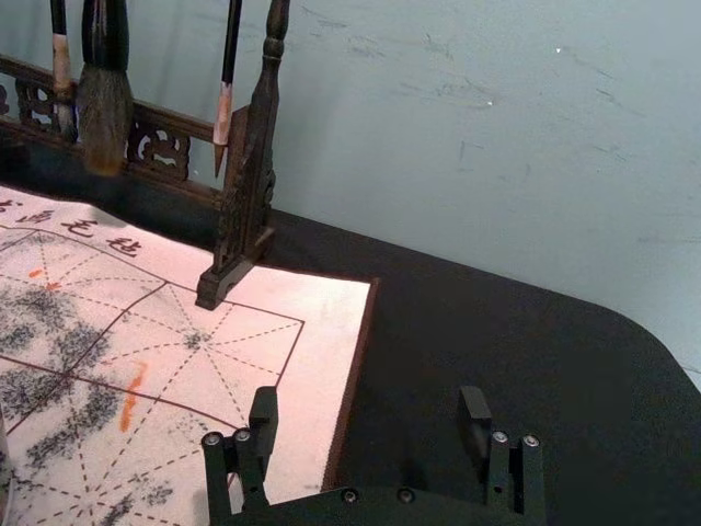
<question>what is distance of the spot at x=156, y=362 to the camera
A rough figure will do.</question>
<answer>It's roughly 23 cm from the lens.</answer>
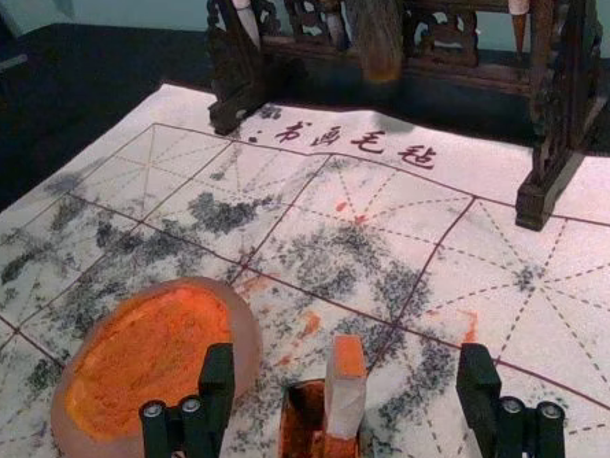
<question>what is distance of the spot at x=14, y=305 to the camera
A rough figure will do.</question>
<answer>It's roughly 34 cm from the lens.</answer>
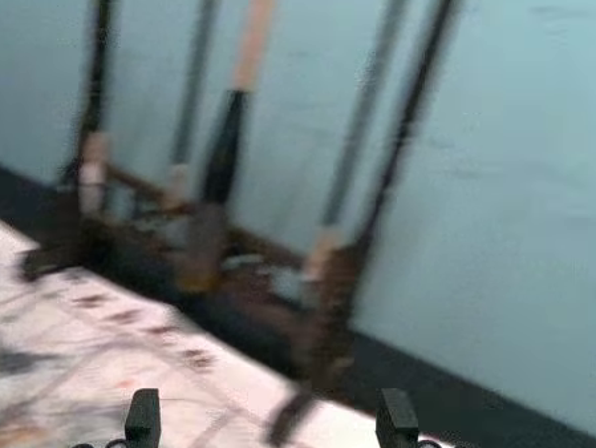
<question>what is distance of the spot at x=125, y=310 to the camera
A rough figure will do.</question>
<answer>It's roughly 41 cm from the lens.</answer>
